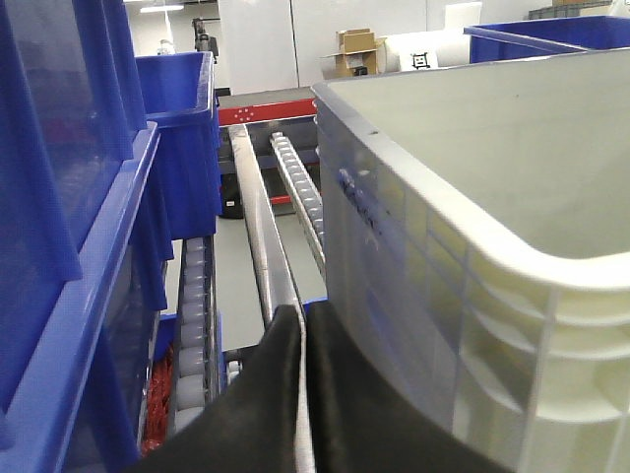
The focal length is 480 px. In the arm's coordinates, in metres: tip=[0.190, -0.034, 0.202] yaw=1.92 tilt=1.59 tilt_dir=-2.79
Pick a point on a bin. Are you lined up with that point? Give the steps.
Bin: pixel (394, 256)
Spot straight below the gripper: (317, 451)
Gap right in the image ≈ 0.041 m
Gap up in the image ≈ 0.105 m
Image right, in the arm's axes = (cos(yaw), sin(yaw)) = (cos(1.92), sin(1.92)) = (-0.342, 0.940)
Image up, in the arm's axes = (-sin(yaw), cos(yaw)) = (-0.940, -0.342)
Move = gap right × image right + gap up × image up = 0.041 × (-0.342, 0.940) + 0.105 × (-0.940, -0.342) = (-0.113, 0.003) m
Goal = tip + move = (0.190, -0.034) + (-0.113, 0.003) = (0.077, -0.031) m
Distance to move = √((-0.113)² + 0.003²) = 0.113 m
Lined up (within 0.02 m)? 0.113 ≥ 0.02, so no
